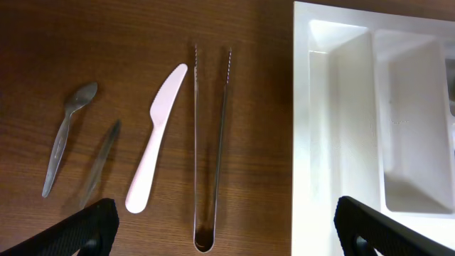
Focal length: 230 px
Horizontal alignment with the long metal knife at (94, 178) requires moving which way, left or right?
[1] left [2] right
[1]
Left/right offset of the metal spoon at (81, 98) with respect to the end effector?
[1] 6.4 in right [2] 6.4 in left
[2]
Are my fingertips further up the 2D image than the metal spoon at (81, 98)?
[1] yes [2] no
[2]
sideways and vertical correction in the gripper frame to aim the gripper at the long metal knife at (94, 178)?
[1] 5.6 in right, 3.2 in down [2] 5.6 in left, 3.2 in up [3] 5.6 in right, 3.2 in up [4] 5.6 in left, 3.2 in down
[4]
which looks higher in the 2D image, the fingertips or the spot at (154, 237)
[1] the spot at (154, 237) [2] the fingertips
[2]
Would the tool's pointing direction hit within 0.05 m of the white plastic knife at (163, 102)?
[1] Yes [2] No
[2]
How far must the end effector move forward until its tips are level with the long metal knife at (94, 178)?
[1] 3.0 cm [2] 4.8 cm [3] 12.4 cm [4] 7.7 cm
[3]
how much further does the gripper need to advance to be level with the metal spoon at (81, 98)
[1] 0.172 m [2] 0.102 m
[1]
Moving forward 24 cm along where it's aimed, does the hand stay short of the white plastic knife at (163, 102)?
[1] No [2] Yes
[1]
